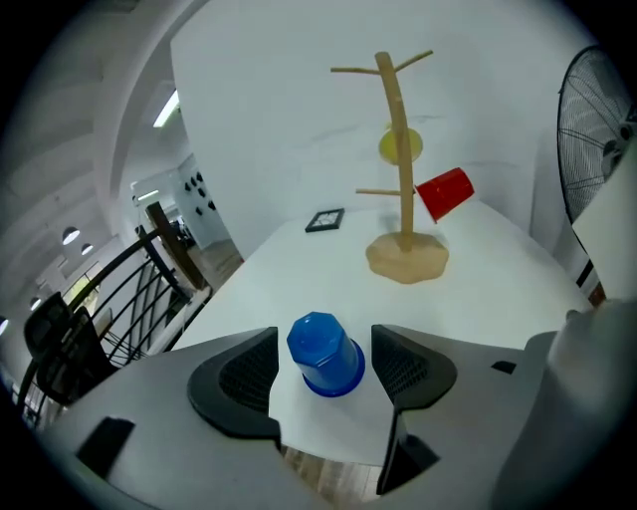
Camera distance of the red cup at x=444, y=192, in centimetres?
Roughly 18 cm.
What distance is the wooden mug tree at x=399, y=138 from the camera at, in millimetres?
Roughly 171 mm.
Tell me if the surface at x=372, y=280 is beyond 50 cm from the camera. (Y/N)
N.
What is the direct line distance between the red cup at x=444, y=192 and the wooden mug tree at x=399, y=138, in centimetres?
Roughly 10 cm.
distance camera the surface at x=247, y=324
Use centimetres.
Roughly 23 cm.
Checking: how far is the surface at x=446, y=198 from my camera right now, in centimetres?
Roughly 18 cm.
